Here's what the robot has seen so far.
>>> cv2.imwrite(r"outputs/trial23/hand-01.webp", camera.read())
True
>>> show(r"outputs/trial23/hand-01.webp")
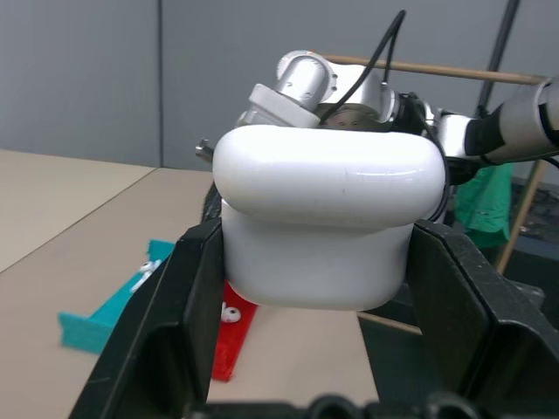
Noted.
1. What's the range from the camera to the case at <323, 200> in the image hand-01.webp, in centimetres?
7.4 cm
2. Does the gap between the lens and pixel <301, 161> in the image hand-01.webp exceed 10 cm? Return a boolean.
False
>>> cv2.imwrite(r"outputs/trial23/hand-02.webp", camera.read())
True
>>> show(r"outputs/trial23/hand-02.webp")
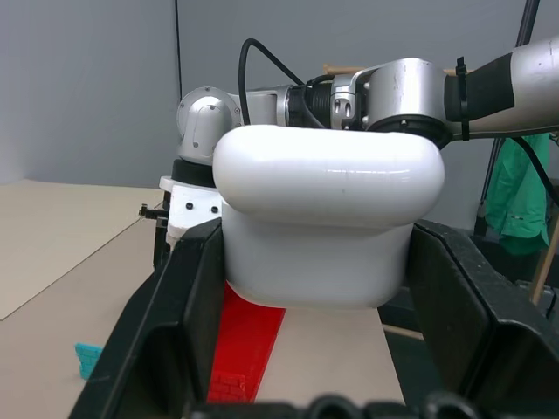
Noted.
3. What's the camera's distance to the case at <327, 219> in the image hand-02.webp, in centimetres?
7.6 cm
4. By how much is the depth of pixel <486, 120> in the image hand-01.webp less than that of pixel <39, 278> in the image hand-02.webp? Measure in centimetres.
6.0 cm
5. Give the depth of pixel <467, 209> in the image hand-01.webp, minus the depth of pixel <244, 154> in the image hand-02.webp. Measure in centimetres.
94.5 cm
